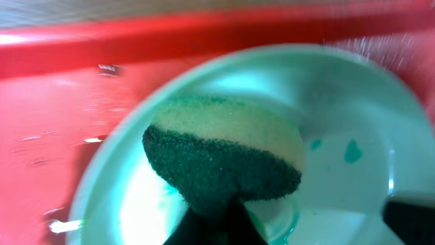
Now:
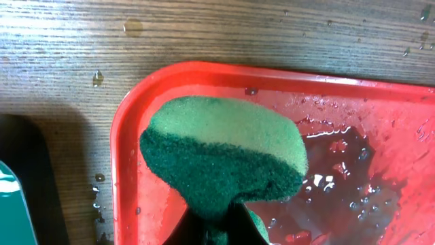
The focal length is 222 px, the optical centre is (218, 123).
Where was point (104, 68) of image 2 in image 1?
out of view
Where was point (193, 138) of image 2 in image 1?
moved
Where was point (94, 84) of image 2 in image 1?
out of view
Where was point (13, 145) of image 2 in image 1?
out of view
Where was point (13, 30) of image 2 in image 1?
out of view
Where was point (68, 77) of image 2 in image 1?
out of view
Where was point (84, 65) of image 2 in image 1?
out of view
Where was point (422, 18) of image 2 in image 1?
out of view
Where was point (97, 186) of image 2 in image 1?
out of view
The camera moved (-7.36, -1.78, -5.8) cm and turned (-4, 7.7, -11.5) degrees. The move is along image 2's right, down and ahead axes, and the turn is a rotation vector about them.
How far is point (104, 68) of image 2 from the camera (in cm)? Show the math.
Match in image 1: out of view, so can't triangulate
Depth by eye: about 12.3 cm
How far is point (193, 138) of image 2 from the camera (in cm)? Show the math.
Match in image 1: it moved, so can't triangulate
Depth by eye: about 6.9 cm
